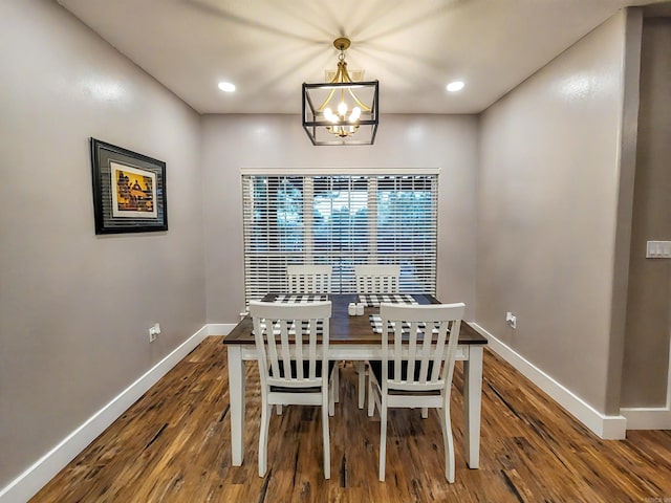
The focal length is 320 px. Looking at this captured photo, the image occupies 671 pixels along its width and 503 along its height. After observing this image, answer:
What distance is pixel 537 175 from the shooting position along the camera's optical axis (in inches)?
114

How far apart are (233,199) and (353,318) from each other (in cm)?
249

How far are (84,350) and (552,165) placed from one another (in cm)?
377

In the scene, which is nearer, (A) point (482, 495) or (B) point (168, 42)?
(A) point (482, 495)

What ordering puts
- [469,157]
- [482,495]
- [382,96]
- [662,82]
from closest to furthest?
1. [482,495]
2. [662,82]
3. [382,96]
4. [469,157]

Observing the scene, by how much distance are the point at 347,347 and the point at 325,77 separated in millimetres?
2294

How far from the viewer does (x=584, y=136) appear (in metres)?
2.34

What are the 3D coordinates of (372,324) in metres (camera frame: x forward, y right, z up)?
(2.16, 0.25, -0.49)

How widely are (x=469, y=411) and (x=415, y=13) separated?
2.47m

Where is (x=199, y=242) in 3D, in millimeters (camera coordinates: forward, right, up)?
(3965, -1670, 110)

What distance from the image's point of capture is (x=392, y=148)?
398 centimetres

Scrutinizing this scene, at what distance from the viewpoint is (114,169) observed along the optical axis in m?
2.42

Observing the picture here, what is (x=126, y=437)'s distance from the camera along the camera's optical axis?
221 centimetres

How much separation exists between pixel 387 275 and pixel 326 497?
79.4 inches

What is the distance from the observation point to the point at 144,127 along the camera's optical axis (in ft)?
9.27

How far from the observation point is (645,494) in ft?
5.66

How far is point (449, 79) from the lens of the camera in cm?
298

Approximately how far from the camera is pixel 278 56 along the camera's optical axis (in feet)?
8.35

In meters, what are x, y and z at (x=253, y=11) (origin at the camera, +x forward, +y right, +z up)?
(2.01, -0.51, 1.50)

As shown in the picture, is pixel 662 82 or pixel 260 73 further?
pixel 260 73

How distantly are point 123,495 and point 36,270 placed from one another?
1.32 metres

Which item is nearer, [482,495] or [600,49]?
[482,495]

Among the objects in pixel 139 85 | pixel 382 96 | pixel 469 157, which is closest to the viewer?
pixel 139 85
